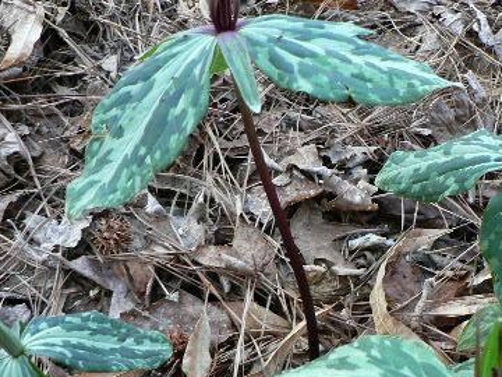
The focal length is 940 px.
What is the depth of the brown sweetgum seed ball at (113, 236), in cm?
63.1
